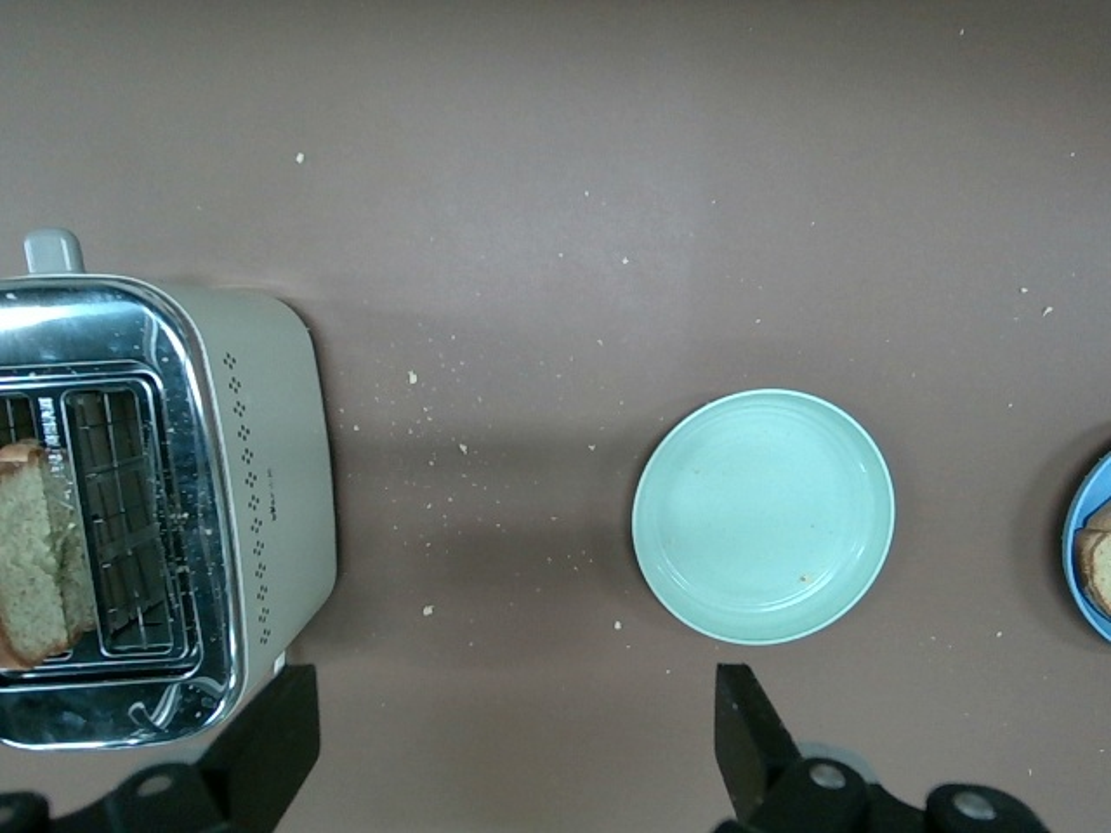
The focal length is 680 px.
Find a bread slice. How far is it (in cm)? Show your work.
Position in the image: (35, 554)
Edge pixels: (47, 457), (47, 656)
Apparent size = 656 − 457 = 199 px
Real size ≈ 9.8 cm
Depth = focal length × real size / apparent size = 680 × 9.8 / 199 = 33.5 cm
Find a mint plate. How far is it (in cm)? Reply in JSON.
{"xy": [764, 516], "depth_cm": 52.3}
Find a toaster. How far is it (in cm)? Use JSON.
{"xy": [158, 516], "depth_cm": 33.4}
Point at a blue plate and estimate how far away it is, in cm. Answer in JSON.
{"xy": [1078, 554], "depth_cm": 51.7}
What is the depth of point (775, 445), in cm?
51.3
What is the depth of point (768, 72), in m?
0.48
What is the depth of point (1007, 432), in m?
0.52
